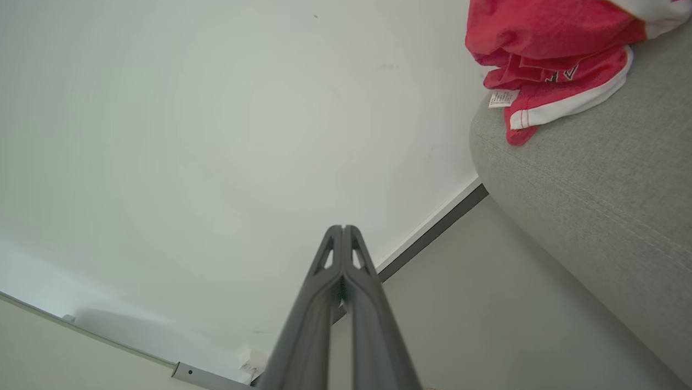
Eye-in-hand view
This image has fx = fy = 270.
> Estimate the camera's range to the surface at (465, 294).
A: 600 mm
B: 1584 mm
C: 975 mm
A
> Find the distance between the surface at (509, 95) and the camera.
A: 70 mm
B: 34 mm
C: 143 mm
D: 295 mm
D
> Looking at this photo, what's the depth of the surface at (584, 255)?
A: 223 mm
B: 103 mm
A
